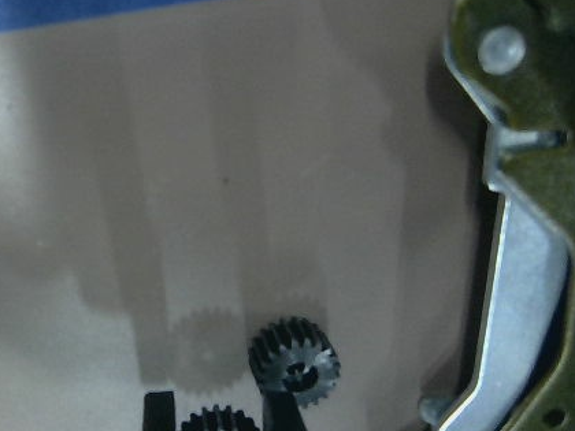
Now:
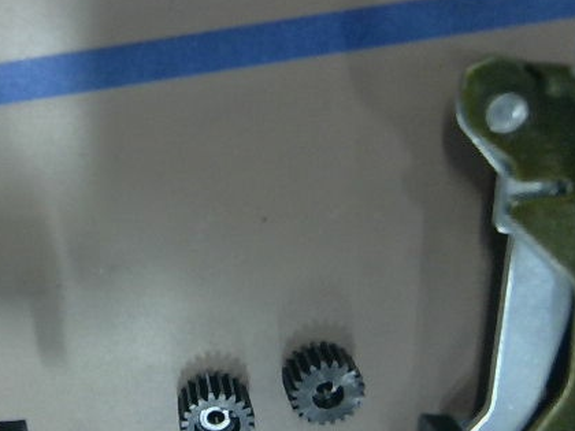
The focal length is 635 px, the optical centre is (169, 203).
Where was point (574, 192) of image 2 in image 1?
[574, 142]
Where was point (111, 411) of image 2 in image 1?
[57, 402]
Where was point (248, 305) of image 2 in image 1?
[209, 279]
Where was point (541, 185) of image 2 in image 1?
[538, 135]
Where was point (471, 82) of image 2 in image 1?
[462, 15]
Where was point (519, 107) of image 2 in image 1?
[516, 43]
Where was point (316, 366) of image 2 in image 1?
[286, 344]
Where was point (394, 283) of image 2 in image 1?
[372, 251]
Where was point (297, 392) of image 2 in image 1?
[265, 374]
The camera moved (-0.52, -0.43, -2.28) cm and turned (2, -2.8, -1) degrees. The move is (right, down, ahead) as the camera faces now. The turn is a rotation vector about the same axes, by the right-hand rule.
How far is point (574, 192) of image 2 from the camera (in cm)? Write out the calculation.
In image 1: (574, 142)
Lens distortion: small
With the camera's turn undone = (574, 142) rotated by (-2, 2.8, 1) degrees = (619, 170)
Shift in x = 619 − 574 = 45 px
Pixels from centre = 619 − 169 = 450 px
Depth = (focal length × move right − pixels from centre × move ahead) / shift = (635 × (-0.52) − 450 × (-2.28)) / 45 = (-330.2 − (-1026)) / 45 = 695.8 / 45 = 15.5 cm
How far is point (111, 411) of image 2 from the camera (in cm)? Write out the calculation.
In image 1: (57, 402)
Lens distortion: small
With the camera's turn undone = (57, 402) rotated by (-2, 2.8, 1) degrees = (84, 423)
Shift in x = 84 − 111 = -27 px
Pixels from centre = 84 − 169 = -85 px
Depth = (focal length × move right − pixels from centre × move ahead) / shift = (635 × (-0.52) − (-85) × (-2.28)) / (-27) = (-330.2 − 193.8) / (-27) = -524 / (-27) = 19.4 cm
